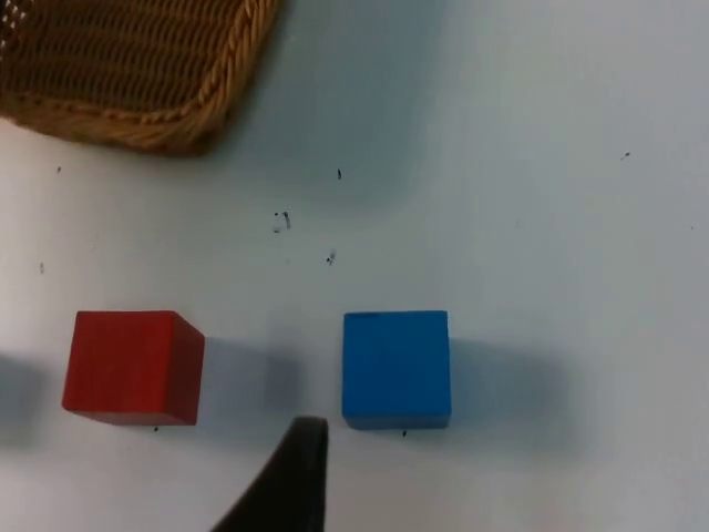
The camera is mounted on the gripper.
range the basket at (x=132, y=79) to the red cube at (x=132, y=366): 20.7 centimeters
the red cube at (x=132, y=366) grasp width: 6.8 centimeters
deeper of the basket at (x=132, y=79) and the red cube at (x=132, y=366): the basket
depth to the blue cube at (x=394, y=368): 31.6 centimeters
